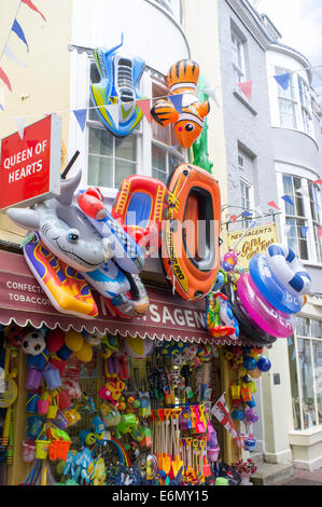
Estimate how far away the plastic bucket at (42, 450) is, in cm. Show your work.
Edges: (42, 440), (42, 459)
Real size ≈ 20.8 cm
Apparent size = 459 − 440 = 19 px
Focal length ≈ 450 px
Depth = focal length × real size / apparent size = 450 × 20.8 / 19 = 492.6 cm
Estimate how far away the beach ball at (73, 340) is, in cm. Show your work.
Edges: (73, 331), (73, 353)
Real size ≈ 24.5 cm
Apparent size = 353 − 331 = 22 px
Depth = focal length × real size / apparent size = 450 × 24.5 / 22 = 501.1 cm
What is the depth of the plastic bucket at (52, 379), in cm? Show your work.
Edges: (52, 367), (52, 390)
Real size ≈ 25.5 cm
Apparent size = 390 − 367 = 23 px
Depth = focal length × real size / apparent size = 450 × 25.5 / 23 = 498.9 cm
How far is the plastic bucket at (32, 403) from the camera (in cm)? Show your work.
Edges: (33, 393), (31, 414)
Real size ≈ 23.3 cm
Apparent size = √((33 − 31)² + (414 − 393)²) = 21 px
Depth = focal length × real size / apparent size = 450 × 23.3 / 21 = 499.3 cm
